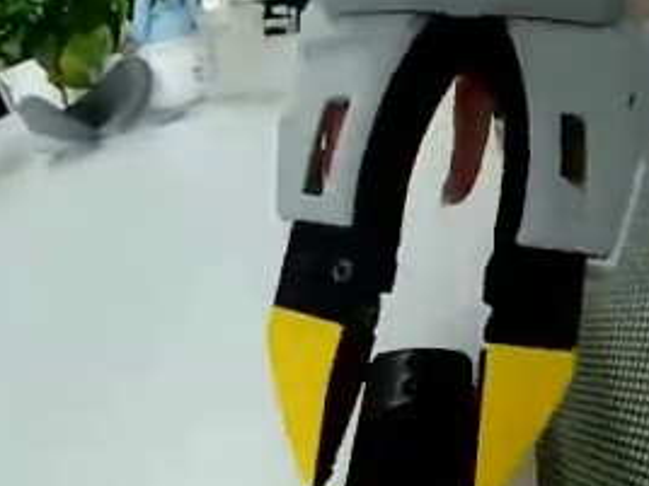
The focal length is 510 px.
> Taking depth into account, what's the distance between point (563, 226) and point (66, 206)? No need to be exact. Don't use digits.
Sixteen inches
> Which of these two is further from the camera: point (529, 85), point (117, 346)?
Point (117, 346)
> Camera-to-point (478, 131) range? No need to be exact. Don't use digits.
Six inches
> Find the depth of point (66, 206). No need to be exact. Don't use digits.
Sixteen inches
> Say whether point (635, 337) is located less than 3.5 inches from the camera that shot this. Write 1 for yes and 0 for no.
0
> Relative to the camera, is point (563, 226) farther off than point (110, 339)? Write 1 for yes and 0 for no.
0
